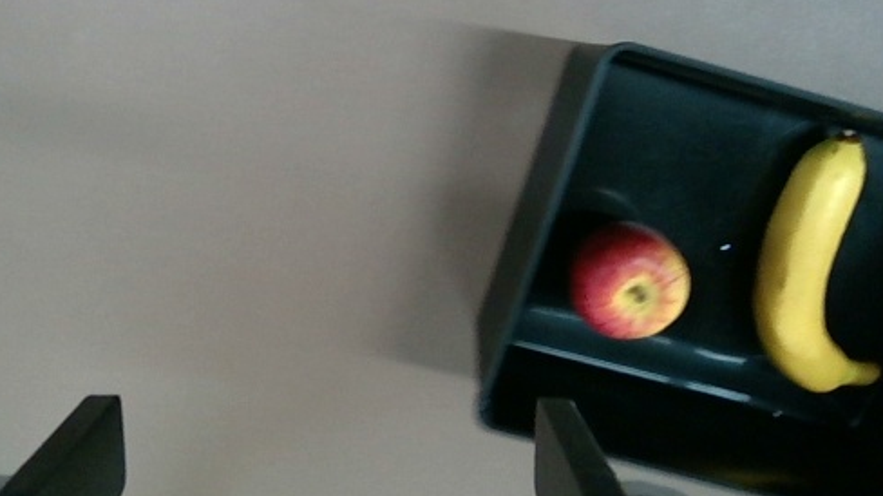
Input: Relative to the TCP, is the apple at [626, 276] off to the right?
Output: Yes
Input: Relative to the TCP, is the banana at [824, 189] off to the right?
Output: Yes
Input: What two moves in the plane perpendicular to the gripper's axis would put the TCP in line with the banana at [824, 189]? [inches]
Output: 11.7 inches right / 1.0 inches up
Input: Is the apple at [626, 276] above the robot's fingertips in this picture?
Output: Yes
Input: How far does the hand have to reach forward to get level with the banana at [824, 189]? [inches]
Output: 11.1 inches
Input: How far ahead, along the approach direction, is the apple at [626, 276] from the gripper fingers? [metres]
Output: 0.267 metres
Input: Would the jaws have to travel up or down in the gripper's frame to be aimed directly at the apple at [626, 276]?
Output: Down
